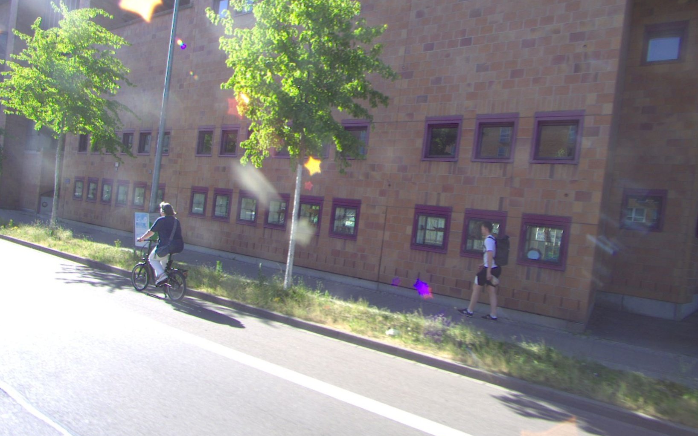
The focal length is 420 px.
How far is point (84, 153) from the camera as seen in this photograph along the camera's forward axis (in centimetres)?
1881

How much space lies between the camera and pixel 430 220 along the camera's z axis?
32.7 feet

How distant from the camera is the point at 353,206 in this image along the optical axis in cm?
1090

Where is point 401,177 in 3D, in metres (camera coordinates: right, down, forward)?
(1.27, -0.92, 10.17)

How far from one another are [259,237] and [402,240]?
4.72 m

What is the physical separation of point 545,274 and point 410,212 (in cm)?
322

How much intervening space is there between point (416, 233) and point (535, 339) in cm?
375

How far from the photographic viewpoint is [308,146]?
9.30 meters

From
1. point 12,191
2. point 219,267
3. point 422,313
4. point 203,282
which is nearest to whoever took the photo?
point 422,313

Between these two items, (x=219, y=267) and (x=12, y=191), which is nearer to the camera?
(x=219, y=267)

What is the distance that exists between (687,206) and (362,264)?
25.8ft

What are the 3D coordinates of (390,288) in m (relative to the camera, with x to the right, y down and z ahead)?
(1.01, 1.64, 10.10)

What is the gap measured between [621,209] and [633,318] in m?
2.67

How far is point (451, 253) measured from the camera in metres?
9.36

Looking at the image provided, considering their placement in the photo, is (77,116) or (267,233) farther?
(77,116)

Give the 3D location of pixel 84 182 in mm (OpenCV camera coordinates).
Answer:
(-11629, -1482, 18633)

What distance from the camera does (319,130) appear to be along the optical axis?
689 cm

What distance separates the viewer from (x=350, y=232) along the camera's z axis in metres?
11.3

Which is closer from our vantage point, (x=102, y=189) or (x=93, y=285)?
(x=93, y=285)

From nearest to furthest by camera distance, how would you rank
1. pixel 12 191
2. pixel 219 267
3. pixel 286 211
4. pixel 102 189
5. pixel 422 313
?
pixel 422 313 → pixel 219 267 → pixel 286 211 → pixel 102 189 → pixel 12 191

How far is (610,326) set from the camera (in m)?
8.64

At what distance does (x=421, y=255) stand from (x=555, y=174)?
3.22 m

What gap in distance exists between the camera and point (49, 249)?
37.5 ft
